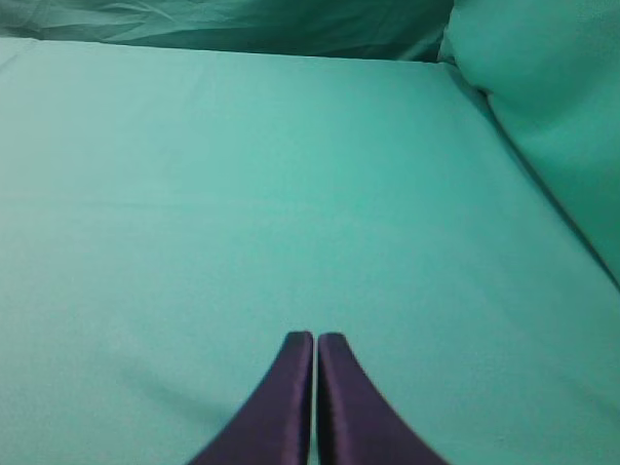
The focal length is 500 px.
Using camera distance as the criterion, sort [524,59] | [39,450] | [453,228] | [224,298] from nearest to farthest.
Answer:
[39,450], [224,298], [453,228], [524,59]

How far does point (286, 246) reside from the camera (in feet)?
1.12

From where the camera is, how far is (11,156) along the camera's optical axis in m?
0.43

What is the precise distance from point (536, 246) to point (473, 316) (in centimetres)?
8.8

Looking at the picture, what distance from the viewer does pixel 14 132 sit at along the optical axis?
1.518ft

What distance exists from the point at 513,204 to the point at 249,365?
23.9 centimetres

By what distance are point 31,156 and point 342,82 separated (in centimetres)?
32.5

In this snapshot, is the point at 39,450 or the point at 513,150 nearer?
the point at 39,450

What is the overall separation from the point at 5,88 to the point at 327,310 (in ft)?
1.50

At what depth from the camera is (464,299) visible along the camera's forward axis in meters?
0.31

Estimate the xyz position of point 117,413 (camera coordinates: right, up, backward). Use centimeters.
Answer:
(-9.2, -8.6, -24.6)

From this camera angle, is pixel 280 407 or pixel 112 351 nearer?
pixel 280 407

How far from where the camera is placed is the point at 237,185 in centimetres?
40.2

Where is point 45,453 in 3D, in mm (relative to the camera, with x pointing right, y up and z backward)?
(-118, -98, -231)

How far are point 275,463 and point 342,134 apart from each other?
423 mm

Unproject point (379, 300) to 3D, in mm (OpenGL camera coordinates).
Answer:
(42, -41, -305)

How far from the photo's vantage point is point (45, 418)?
244 mm

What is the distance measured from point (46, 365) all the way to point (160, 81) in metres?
0.38

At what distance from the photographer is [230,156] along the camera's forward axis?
17.25 inches

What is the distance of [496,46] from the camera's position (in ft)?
1.61

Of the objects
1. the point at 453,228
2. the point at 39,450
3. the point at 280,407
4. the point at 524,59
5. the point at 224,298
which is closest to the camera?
the point at 280,407

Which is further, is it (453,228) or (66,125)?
(66,125)

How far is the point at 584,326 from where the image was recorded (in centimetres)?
29.0
